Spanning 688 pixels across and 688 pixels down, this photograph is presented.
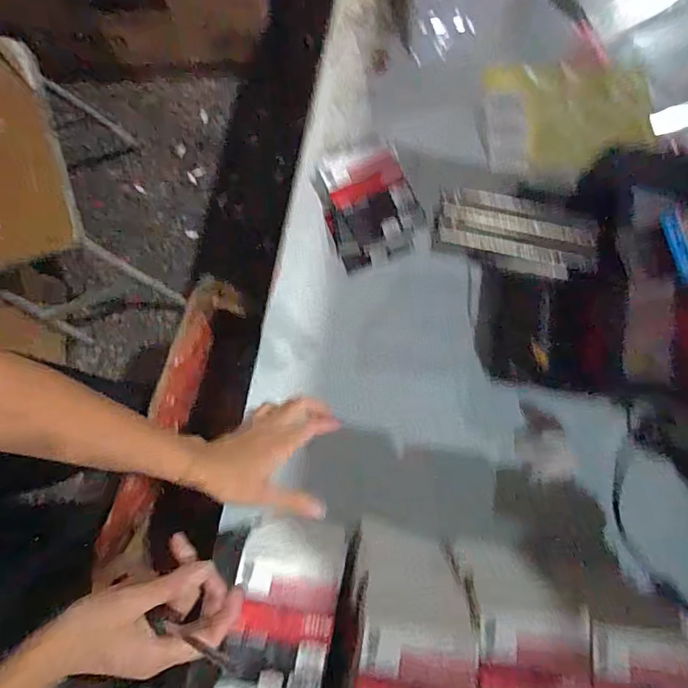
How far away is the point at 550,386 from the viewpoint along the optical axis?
21.75 inches

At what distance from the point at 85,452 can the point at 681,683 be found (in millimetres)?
569

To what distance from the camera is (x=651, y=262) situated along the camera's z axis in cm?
47.9

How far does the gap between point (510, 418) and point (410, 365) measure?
0.456ft

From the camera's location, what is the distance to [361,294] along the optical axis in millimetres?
608

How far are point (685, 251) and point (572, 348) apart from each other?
0.506 feet

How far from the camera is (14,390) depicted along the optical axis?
0.353m

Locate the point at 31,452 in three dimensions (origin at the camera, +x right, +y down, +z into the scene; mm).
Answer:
(-244, 84, 372)

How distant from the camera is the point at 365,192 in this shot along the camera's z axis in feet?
1.973

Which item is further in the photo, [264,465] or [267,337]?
[267,337]

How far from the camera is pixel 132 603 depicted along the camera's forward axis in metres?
0.338

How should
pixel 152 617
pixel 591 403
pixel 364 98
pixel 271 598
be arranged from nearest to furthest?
1. pixel 152 617
2. pixel 271 598
3. pixel 591 403
4. pixel 364 98

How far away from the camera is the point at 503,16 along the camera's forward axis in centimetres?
61.3

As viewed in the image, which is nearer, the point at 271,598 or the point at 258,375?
the point at 271,598

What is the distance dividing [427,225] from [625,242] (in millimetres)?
231

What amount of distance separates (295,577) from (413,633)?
0.411ft

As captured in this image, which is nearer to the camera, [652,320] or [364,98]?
[652,320]

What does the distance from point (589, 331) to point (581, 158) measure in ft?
0.831

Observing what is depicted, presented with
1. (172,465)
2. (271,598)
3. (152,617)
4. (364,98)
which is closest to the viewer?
(152,617)

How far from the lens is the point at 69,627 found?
0.326 m

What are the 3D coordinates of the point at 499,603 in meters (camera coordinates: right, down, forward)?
(0.147, 0.244, 0.438)

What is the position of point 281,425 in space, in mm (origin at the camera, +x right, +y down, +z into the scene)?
(-61, 79, 455)

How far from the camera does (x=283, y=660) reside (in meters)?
0.453
